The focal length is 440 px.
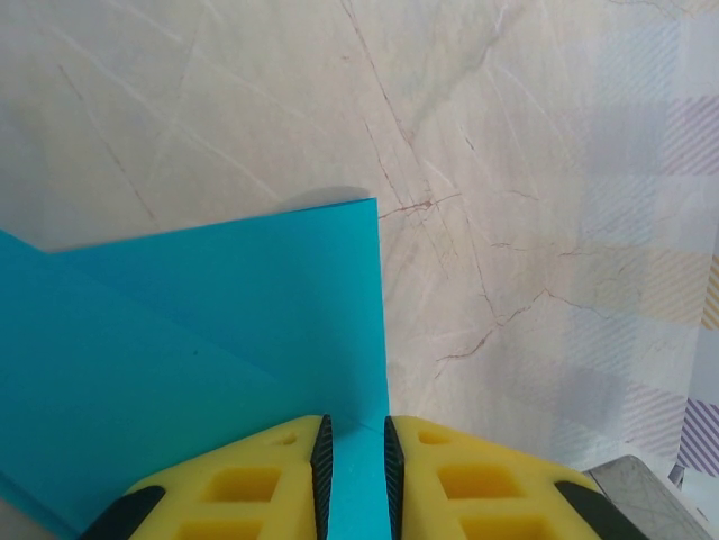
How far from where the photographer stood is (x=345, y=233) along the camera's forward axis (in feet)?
0.30

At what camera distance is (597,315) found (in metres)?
0.22

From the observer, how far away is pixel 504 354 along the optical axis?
153mm

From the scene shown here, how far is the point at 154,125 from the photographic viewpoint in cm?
6.4

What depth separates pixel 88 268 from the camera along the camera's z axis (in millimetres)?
61

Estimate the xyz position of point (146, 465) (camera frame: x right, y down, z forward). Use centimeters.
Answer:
(-3.3, 3.1, 7.0)

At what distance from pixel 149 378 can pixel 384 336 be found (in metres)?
0.05

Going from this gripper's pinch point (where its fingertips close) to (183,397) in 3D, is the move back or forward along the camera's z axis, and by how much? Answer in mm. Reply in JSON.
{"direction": "back", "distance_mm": 20}

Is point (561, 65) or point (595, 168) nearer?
point (561, 65)

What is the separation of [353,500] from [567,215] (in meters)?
0.13

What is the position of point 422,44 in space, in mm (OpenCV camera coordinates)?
(16, -52, 101)

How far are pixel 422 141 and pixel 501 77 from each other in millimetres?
41

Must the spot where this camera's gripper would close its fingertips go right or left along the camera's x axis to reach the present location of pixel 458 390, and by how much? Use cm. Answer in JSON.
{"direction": "right", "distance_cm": 3.2}

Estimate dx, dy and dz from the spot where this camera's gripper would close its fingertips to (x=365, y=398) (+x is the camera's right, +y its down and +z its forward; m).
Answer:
(0.002, -0.005, 0.010)

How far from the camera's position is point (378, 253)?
0.10 metres

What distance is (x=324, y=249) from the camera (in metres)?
0.09

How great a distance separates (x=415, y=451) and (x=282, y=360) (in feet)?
0.10

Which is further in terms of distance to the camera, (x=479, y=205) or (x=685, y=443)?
(x=685, y=443)

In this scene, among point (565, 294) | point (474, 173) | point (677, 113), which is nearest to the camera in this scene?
point (474, 173)

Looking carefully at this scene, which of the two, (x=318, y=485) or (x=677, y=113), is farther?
(x=677, y=113)

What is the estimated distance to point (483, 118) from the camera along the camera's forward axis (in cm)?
12.2

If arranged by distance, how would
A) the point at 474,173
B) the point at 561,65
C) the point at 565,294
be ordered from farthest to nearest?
the point at 565,294 → the point at 561,65 → the point at 474,173

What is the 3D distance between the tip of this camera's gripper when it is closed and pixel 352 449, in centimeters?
1.1

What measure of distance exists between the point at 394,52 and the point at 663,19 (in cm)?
20.8

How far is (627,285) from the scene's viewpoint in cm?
24.6

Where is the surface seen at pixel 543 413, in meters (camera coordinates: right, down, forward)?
(0.081, 0.060, 0.186)

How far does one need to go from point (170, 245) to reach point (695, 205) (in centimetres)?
41.4
